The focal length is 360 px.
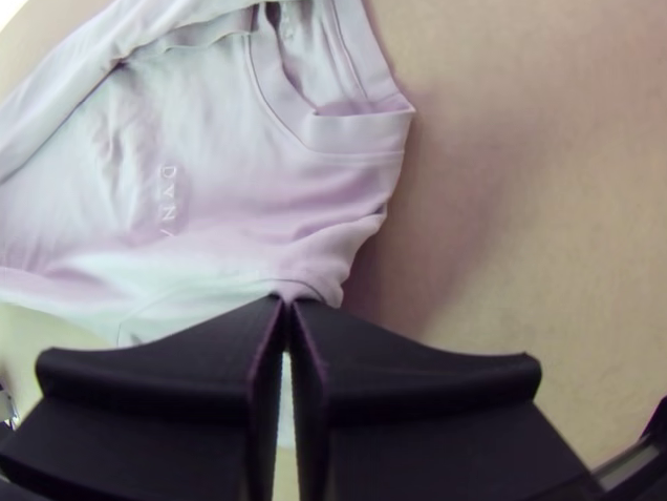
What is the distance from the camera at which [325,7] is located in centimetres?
18.5

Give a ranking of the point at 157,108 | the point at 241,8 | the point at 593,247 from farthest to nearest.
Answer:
the point at 157,108
the point at 241,8
the point at 593,247

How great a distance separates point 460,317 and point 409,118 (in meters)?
0.110

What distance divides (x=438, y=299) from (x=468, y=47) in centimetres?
13.9

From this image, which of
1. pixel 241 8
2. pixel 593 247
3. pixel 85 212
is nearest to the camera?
pixel 593 247

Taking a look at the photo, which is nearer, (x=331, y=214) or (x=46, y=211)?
(x=331, y=214)

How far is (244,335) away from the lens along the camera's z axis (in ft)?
0.216

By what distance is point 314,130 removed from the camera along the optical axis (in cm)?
18.9

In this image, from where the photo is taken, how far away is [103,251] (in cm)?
23.4

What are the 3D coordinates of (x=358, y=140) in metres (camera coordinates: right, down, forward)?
(0.014, -0.057, 0.182)

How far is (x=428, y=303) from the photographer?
191 millimetres

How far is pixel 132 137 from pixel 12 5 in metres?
0.492

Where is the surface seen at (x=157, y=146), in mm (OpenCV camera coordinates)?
(-125, -73, 228)

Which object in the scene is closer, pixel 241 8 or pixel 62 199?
pixel 241 8

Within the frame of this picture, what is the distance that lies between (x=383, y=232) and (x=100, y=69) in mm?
252

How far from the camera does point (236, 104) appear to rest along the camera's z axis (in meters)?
0.208

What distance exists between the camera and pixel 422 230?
188 mm

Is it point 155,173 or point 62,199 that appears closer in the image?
point 155,173

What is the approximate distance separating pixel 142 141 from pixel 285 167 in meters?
0.122

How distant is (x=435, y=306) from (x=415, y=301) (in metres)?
0.011

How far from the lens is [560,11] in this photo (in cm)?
14.5

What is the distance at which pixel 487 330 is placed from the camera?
0.183m

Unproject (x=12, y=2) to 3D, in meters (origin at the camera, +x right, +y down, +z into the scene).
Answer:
(-0.518, -0.393, 0.297)
